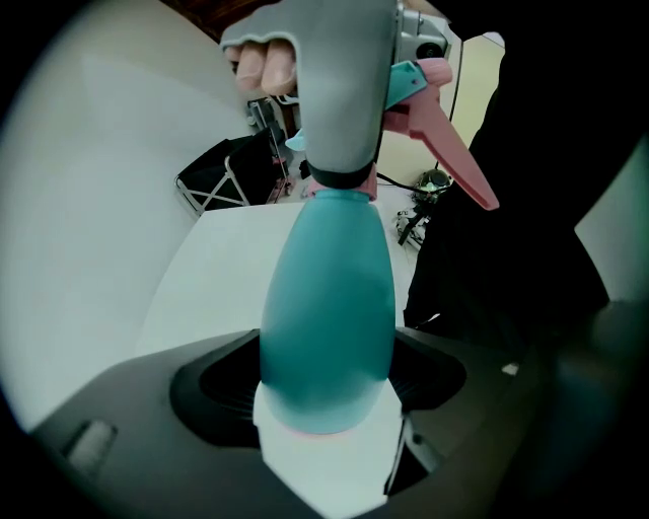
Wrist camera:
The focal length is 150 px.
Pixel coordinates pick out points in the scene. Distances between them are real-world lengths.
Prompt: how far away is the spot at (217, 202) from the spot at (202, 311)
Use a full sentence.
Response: The actual distance between the spot at (202, 311) and the spot at (217, 202) is close to 96.9 cm.

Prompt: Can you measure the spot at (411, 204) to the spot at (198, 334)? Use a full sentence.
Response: The spot at (411, 204) and the spot at (198, 334) sit about 179.3 cm from each other.

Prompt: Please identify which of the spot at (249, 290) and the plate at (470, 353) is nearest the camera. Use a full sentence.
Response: I can't answer that: there isn't a plate in the photo.

